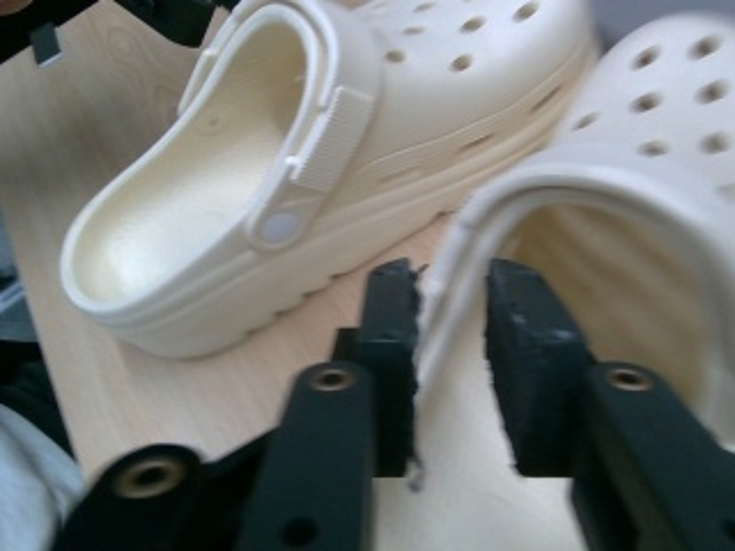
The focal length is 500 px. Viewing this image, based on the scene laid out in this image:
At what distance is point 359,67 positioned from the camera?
0.166 meters

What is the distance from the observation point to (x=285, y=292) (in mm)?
227

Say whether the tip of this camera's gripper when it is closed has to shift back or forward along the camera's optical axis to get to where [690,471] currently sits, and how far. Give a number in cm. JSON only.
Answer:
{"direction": "back", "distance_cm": 6.0}

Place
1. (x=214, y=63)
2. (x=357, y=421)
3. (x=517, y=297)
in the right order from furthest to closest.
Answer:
(x=214, y=63), (x=517, y=297), (x=357, y=421)

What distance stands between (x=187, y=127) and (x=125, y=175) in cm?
3.6

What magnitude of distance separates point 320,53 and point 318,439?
138mm

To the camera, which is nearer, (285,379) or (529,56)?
(529,56)

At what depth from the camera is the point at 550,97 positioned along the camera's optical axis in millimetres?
210

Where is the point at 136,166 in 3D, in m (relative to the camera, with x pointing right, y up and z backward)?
(-0.103, 0.049, -0.234)

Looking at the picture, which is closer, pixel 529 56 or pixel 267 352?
pixel 529 56

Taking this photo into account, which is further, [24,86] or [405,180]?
[24,86]

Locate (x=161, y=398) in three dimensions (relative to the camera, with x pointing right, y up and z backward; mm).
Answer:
(-95, -57, -240)

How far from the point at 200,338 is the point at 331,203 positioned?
0.087 metres

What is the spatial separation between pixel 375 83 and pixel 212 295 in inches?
4.19

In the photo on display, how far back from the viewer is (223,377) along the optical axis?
0.235 metres

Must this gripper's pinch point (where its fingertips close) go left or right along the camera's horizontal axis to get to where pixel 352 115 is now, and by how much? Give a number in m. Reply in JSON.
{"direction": "left", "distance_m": 0.023}

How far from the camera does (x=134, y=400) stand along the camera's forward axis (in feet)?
0.803

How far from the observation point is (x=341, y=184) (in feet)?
0.638

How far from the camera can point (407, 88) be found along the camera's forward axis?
18.0 centimetres

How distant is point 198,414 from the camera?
0.758 ft

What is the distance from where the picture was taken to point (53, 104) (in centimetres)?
37.4

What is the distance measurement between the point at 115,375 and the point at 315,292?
10.7cm

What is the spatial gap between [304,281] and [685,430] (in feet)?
0.598

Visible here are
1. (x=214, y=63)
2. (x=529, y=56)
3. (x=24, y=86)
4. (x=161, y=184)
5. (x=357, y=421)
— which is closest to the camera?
(x=357, y=421)

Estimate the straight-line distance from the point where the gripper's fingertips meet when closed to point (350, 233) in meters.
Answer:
0.113

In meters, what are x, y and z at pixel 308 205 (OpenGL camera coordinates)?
(-0.022, 0.027, -0.192)

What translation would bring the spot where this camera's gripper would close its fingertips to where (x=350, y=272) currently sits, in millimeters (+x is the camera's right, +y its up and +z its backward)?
(-26, 8, -129)
